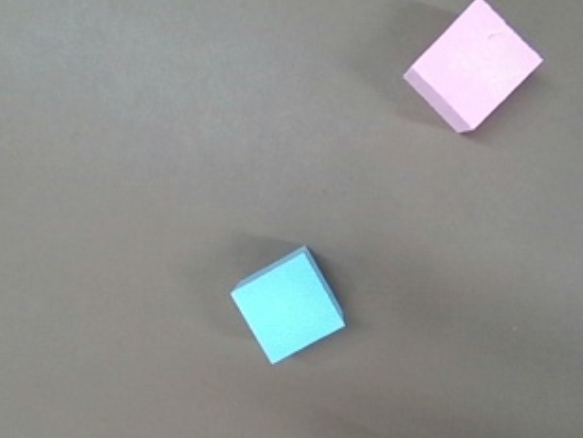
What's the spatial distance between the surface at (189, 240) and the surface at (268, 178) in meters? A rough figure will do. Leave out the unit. 0.08
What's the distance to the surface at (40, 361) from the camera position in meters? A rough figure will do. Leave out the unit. 0.59
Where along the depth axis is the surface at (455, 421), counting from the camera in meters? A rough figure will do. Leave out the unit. 0.58
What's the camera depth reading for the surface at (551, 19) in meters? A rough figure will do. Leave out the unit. 0.56
